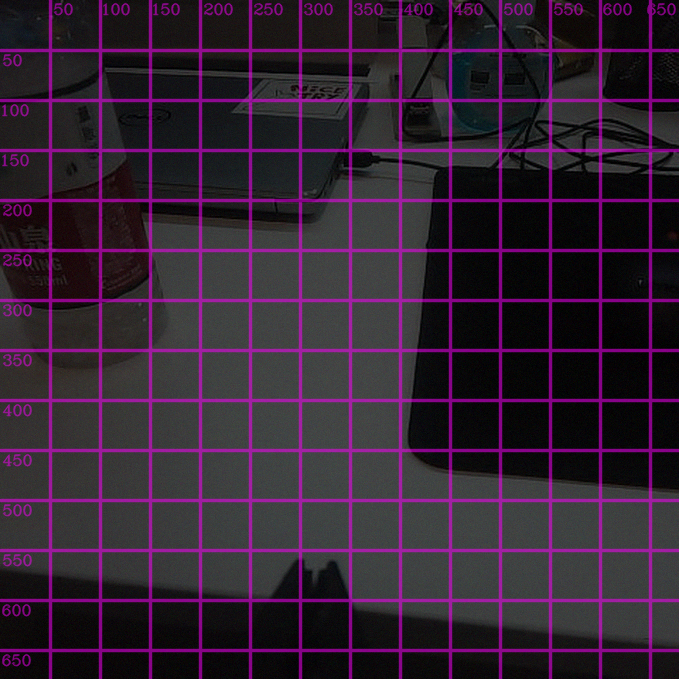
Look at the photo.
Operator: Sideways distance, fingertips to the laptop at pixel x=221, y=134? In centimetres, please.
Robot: left: 11.5
